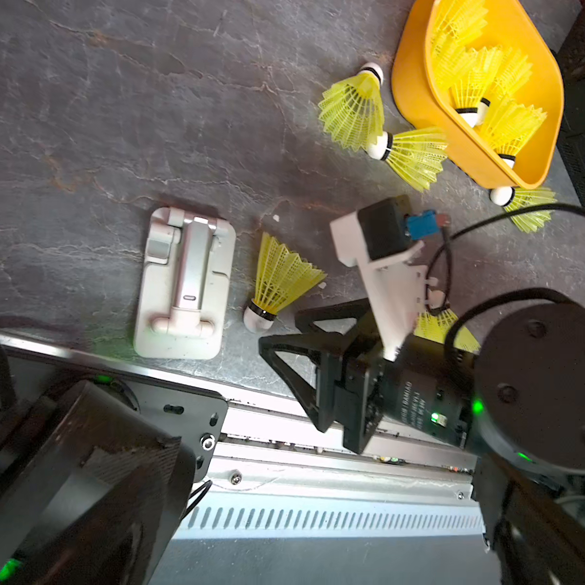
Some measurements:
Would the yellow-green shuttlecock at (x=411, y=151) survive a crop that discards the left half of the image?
Yes

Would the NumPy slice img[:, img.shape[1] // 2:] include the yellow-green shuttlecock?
Yes

